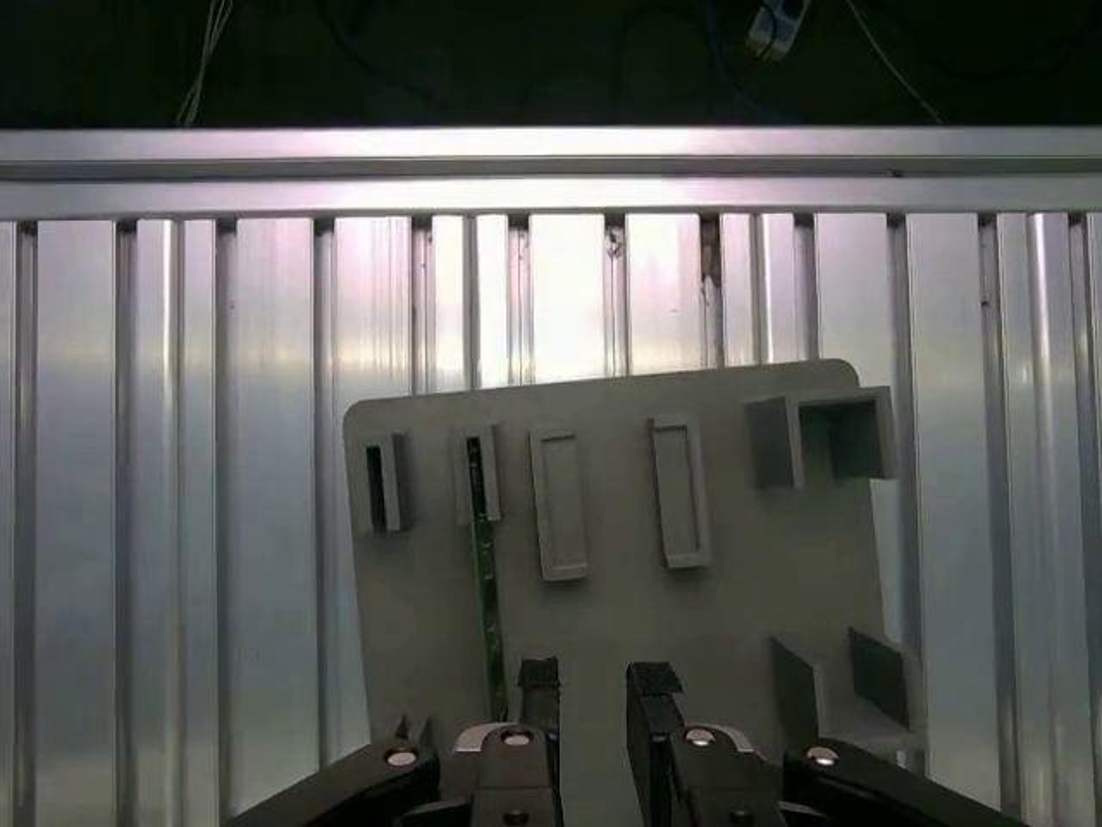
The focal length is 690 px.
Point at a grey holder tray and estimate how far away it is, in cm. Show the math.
Location: (679, 516)
Endpoints: (362, 624), (876, 578)
Apparent size = sqrt((876 - 362)**2 + (624 - 578)**2) = 516 px
Actual size ~ 20.4 cm
Depth = focal length * actual size / apparent size = 690 * 20.4 / 516 = 27.3 cm
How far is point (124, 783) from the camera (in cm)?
26.7
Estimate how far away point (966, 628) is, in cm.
27.9
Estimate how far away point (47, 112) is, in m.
1.08
